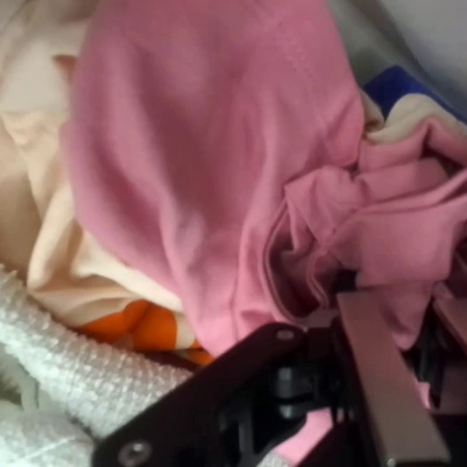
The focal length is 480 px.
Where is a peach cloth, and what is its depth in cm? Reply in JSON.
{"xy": [96, 294], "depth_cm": 17.3}
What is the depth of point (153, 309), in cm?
18.6
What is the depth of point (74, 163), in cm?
14.2
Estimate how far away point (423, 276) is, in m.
0.133
